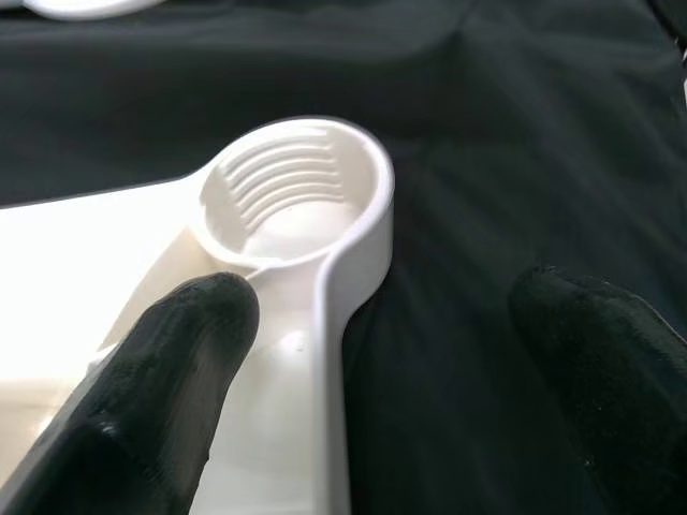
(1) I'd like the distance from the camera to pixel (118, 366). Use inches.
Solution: About 2.4 in.
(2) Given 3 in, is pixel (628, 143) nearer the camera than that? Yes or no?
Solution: No.
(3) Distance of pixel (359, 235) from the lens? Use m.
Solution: The camera is 0.136 m from pixel (359, 235).
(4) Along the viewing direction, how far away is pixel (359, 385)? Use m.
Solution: That's 0.128 m.
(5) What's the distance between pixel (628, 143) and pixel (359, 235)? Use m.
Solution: About 0.125 m apart.
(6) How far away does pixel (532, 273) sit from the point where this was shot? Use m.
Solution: Roughly 0.097 m from the viewpoint.
